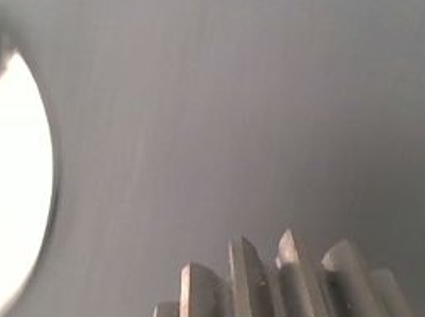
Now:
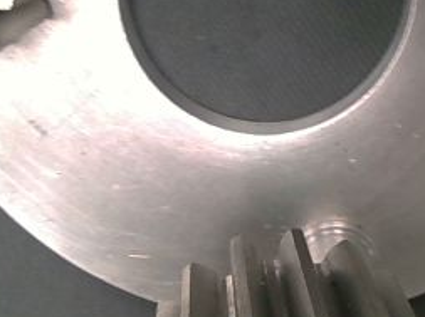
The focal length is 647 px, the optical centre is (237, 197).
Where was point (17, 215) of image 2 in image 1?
out of view
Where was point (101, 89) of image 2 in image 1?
out of view
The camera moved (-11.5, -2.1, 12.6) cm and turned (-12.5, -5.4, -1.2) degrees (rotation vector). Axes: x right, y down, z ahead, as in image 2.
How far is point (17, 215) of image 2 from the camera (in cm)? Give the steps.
Match in image 1: out of view, so can't triangulate
Depth by eye ≈ 13.9 cm
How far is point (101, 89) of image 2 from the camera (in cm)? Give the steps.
Match in image 1: out of view, so can't triangulate
Depth by eye ≈ 12.6 cm
